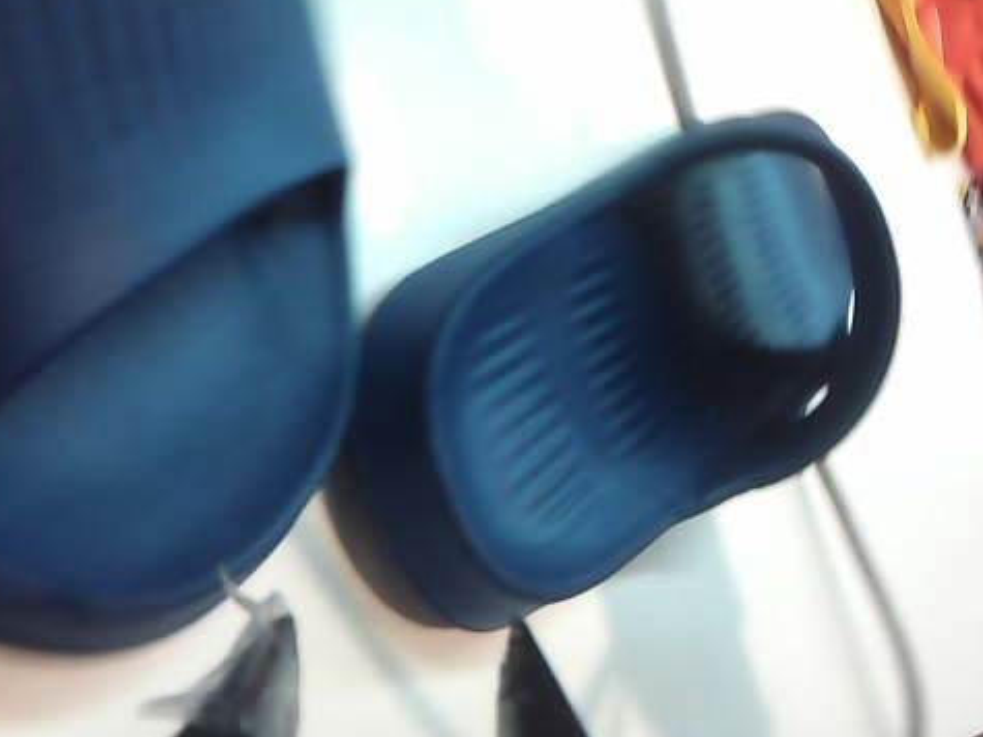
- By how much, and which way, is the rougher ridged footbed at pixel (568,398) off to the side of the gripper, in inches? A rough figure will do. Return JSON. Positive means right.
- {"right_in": 1}
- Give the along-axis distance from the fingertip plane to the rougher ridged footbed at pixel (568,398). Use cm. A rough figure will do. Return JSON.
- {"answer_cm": 14}
